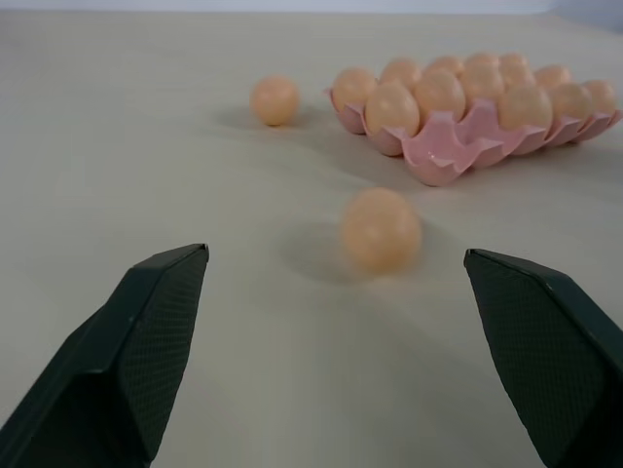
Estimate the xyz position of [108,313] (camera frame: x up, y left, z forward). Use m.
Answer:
(-0.013, 0.034, 0.065)

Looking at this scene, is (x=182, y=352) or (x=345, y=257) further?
(x=345, y=257)

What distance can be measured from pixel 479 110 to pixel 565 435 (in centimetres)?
24.2

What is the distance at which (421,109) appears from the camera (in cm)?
27.1

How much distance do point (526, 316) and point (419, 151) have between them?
0.199 m

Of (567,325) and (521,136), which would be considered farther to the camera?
(521,136)

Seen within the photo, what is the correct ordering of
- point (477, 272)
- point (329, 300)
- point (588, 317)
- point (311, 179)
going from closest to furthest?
point (588, 317) < point (477, 272) < point (329, 300) < point (311, 179)

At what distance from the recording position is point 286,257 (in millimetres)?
185

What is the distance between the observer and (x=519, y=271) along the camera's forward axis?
0.257 ft

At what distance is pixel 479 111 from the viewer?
0.857 ft

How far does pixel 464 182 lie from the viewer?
25.5 centimetres

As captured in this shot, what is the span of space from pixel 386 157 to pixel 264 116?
3.96 inches

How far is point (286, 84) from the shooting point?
0.304m

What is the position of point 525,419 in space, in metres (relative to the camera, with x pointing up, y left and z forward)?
(-0.036, -0.042, 0.074)

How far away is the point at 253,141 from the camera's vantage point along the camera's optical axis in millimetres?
280

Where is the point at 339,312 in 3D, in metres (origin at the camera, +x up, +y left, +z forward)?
(-0.032, -0.012, 0.160)

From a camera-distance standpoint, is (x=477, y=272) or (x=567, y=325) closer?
(x=567, y=325)

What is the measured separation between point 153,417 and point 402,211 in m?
0.144

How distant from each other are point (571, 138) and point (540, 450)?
30.4 centimetres

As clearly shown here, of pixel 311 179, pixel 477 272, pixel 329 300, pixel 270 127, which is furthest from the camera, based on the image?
pixel 270 127

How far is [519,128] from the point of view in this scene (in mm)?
270

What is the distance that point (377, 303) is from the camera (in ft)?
0.541
